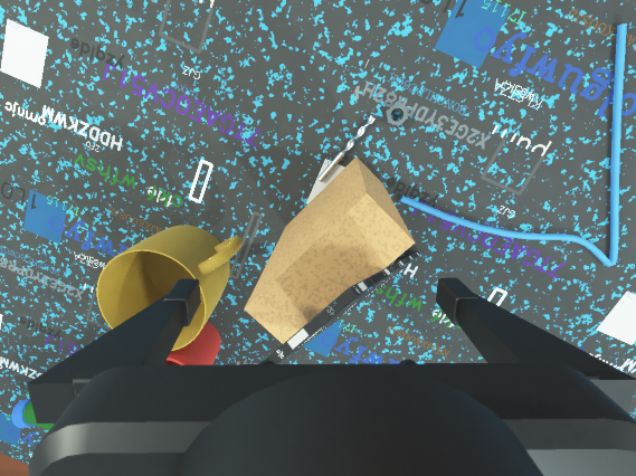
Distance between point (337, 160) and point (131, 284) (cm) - 22.4 centimeters
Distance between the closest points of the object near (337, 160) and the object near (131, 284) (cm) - 8.7 centimeters
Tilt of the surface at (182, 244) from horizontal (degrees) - 88°
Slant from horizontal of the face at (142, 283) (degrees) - 86°
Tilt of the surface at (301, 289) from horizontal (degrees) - 0°
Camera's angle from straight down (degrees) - 18°
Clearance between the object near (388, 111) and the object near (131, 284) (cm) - 15.9 centimeters
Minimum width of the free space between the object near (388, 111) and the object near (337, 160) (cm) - 1.0 centimeters
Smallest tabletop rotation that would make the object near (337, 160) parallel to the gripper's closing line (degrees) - 51°
